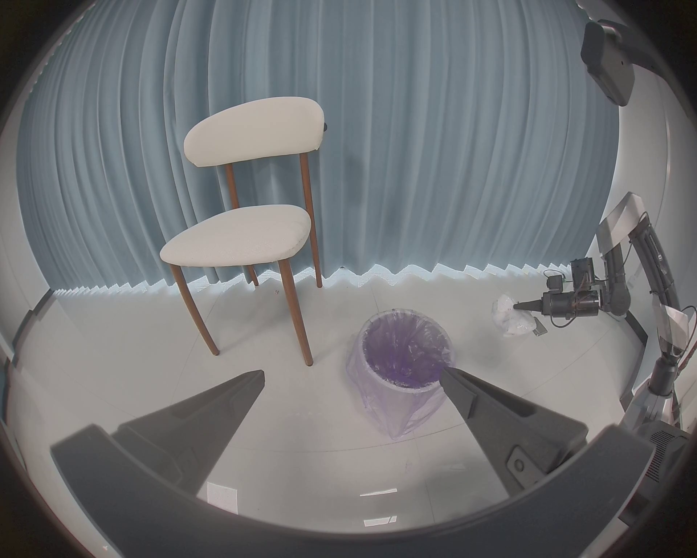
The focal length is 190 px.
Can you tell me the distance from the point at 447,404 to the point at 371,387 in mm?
334

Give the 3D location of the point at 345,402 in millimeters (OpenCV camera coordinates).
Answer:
(-8, 375, 513)

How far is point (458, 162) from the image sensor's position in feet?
2.21

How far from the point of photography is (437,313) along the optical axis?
813 mm

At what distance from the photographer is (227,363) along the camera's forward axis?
23.10 inches

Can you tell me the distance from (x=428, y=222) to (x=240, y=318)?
102.0 cm

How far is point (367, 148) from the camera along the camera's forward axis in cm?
60.7

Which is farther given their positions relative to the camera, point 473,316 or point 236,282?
point 236,282

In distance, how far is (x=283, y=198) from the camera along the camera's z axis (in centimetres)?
72.2

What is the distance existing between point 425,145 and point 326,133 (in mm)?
413

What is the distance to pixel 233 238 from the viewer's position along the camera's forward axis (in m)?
0.40

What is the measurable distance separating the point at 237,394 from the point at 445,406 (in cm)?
65.5

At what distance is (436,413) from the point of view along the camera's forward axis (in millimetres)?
470

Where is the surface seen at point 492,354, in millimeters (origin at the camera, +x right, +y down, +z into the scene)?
(585, 304, 618)

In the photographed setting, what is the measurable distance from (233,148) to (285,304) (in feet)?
2.18

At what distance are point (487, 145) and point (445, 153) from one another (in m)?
0.23

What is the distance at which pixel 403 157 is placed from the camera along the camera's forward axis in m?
0.69

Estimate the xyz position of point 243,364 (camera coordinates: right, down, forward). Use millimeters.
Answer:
(-380, 304, 592)

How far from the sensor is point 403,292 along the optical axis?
3.042ft

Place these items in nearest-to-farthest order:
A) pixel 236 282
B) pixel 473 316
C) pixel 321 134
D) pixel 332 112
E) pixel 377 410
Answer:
pixel 377 410 < pixel 321 134 < pixel 332 112 < pixel 473 316 < pixel 236 282

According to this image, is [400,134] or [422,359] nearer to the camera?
[422,359]

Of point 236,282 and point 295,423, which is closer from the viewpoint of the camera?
point 295,423

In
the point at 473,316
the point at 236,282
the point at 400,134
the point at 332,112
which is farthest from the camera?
the point at 236,282
